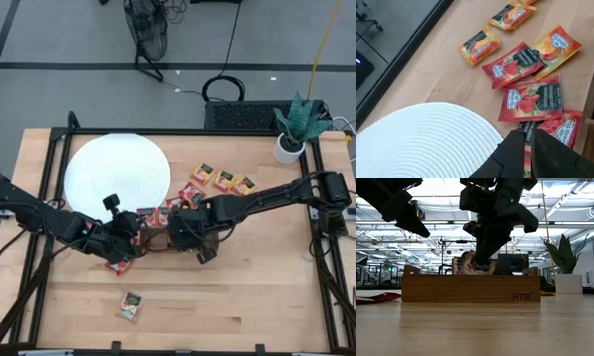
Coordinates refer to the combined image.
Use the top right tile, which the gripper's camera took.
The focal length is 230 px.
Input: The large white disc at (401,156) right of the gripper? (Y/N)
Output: N
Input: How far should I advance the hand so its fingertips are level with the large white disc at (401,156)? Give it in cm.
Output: 17.0 cm
